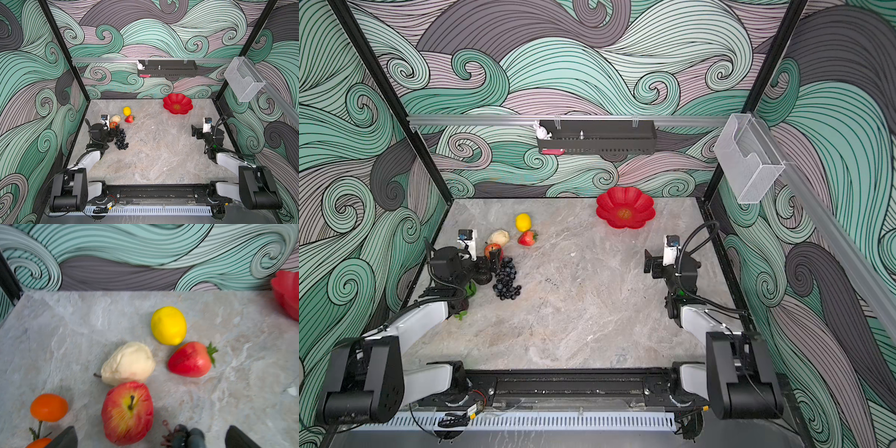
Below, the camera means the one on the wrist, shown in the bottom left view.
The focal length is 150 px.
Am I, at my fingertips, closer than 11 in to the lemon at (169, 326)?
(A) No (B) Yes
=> (B)
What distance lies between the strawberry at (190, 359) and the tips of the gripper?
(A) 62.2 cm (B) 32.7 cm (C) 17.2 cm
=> (C)
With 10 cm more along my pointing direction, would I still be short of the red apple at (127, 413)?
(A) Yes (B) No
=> (B)
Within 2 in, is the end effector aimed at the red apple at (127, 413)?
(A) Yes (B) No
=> (B)
